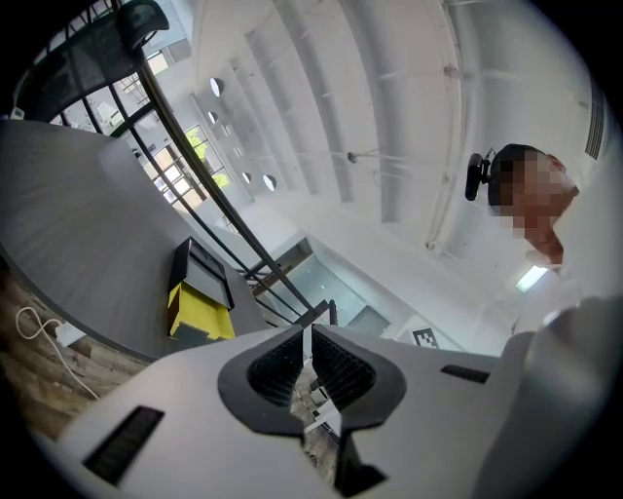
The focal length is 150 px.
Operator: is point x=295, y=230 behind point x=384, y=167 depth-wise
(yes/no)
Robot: yes
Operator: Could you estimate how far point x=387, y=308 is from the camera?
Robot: 10.3 feet
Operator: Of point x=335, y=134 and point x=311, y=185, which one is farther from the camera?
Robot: point x=311, y=185
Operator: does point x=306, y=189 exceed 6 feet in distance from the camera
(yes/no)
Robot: yes
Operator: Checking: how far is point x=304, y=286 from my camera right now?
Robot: 15.3 feet
